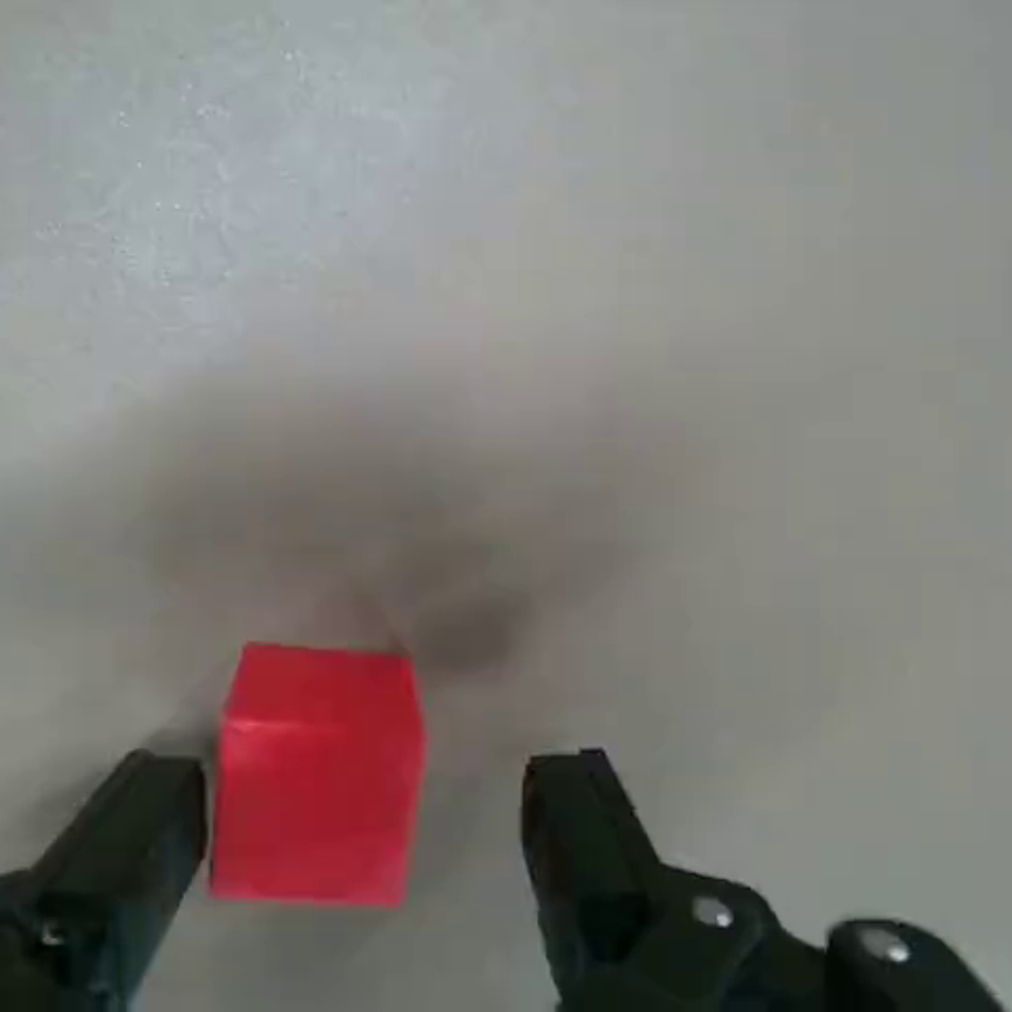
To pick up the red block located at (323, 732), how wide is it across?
~33 mm
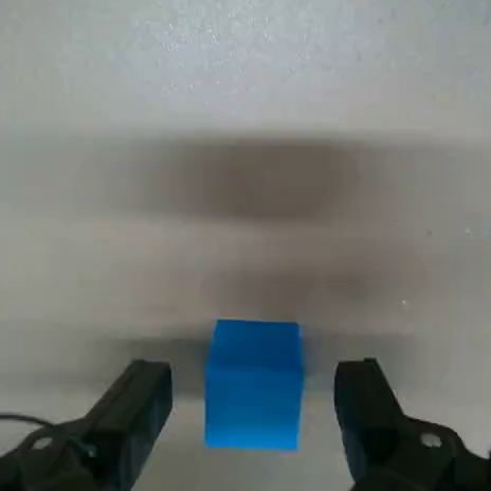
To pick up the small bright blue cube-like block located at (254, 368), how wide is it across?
~34 mm
